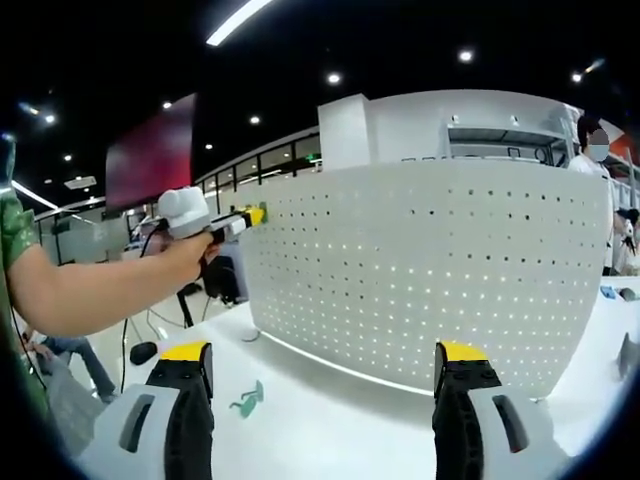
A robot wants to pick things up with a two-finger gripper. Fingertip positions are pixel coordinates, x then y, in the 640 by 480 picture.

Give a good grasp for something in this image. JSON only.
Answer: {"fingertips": [[237, 420], [262, 393]]}

